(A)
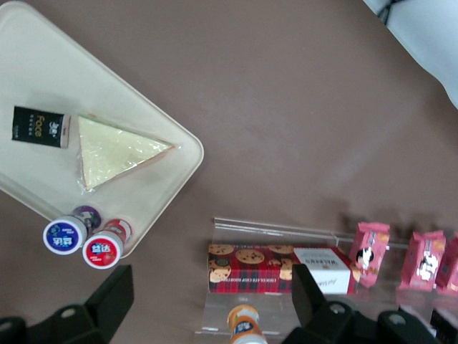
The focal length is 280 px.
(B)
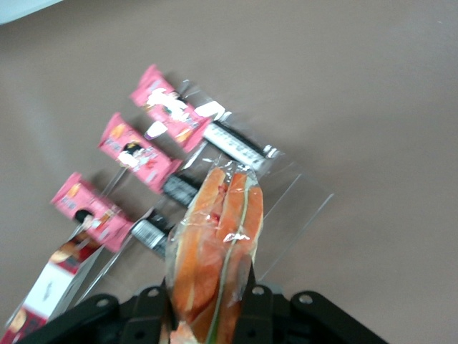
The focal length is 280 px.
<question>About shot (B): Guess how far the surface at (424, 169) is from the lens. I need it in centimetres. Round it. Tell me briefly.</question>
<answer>It's 45 centimeters away.</answer>
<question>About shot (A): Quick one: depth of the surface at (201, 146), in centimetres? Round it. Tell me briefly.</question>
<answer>It's roughly 48 centimeters from the lens.</answer>
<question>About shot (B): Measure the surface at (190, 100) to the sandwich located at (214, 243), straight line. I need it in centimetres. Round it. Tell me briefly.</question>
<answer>Approximately 35 centimeters.</answer>
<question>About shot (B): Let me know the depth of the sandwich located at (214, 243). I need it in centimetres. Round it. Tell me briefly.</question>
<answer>It's roughly 13 centimeters from the lens.</answer>
